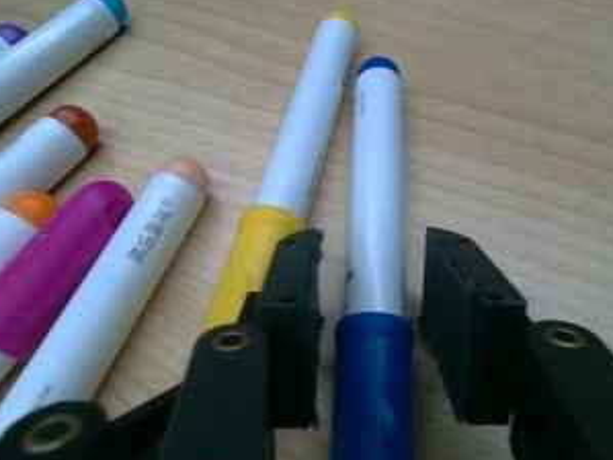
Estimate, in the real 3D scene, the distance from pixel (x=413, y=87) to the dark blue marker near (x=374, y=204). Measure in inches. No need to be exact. Just about 3 inches.
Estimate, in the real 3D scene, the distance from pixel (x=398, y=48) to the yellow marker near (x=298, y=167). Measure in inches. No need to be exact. Just about 3 inches.
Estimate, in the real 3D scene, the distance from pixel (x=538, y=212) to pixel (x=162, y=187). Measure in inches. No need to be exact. Just about 4 inches.
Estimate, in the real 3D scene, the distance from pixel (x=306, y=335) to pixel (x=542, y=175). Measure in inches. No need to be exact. Just about 4 inches.
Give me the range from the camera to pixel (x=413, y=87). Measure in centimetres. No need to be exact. Close to 15 centimetres.
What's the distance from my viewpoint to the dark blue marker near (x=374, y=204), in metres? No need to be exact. 0.10 metres.
